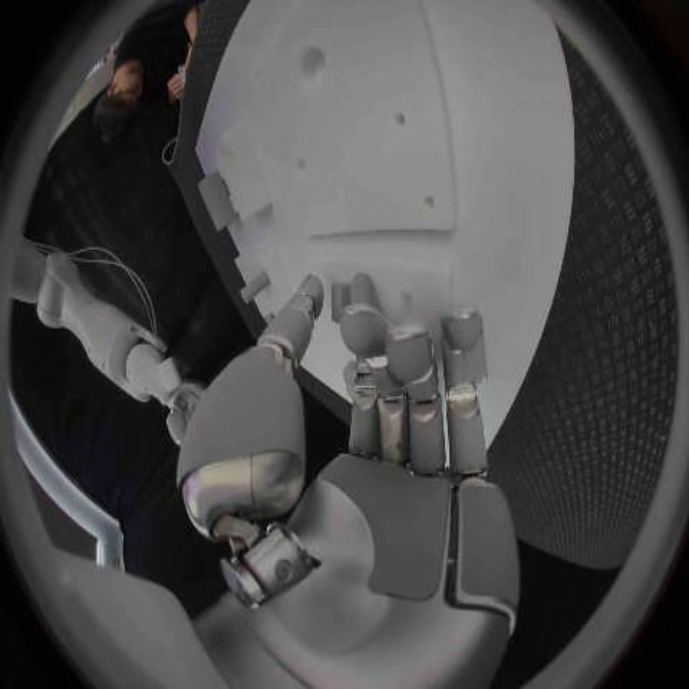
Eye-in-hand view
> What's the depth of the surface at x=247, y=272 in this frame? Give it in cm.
~28.3 centimetres
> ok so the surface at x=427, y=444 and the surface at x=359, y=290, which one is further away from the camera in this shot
The surface at x=359, y=290
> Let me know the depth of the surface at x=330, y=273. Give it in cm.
~15.0 centimetres
